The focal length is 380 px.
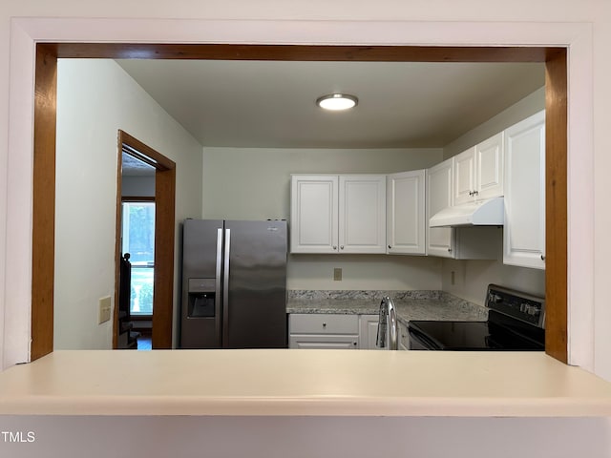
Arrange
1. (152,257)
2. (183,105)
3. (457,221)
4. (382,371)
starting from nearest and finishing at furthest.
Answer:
(382,371)
(457,221)
(183,105)
(152,257)

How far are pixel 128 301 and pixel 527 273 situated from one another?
15.9 feet

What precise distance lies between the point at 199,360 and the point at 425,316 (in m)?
2.35

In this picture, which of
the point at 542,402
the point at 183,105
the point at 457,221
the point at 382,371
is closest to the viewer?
the point at 542,402

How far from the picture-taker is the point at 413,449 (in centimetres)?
90

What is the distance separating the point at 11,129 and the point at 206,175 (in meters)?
2.93

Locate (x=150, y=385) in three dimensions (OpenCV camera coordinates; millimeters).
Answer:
(-305, 309, 747)

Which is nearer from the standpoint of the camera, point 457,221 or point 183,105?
point 457,221

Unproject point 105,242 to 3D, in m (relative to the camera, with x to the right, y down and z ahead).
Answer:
(-0.97, 0.07, 1.83)

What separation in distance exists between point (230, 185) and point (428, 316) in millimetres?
2191

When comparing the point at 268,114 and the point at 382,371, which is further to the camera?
the point at 268,114

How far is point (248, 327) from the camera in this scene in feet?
10.2

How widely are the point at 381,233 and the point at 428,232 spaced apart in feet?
1.54

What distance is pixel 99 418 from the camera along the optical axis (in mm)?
888

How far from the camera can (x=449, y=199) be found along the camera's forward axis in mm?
2791

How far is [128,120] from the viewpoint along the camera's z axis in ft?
6.84

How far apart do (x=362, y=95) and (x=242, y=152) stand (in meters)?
1.74

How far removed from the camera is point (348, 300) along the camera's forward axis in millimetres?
3717

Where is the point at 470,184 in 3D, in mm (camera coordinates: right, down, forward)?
(1054, -284, 2428)

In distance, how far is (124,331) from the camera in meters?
4.47

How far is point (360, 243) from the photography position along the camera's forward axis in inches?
138

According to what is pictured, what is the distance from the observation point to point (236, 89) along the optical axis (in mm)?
2258

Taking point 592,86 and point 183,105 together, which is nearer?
point 592,86
